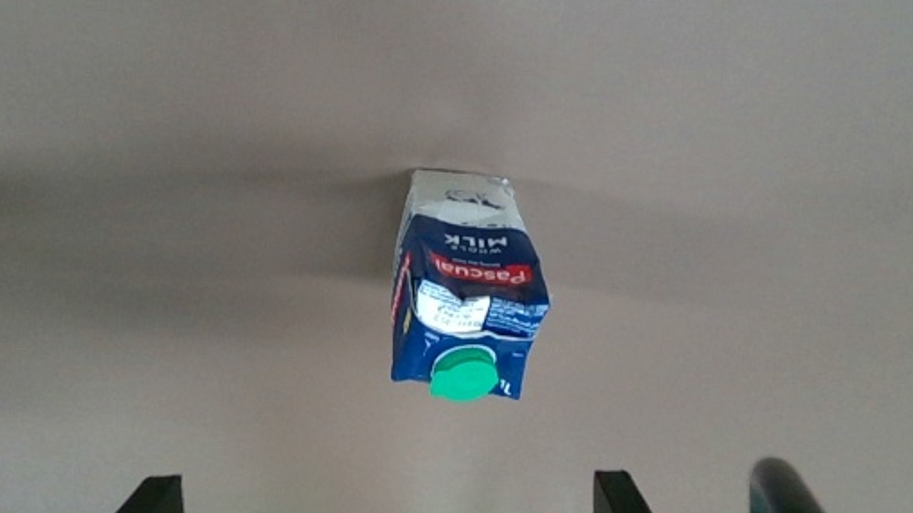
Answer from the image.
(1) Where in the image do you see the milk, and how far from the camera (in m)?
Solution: 467,305, 0.330 m
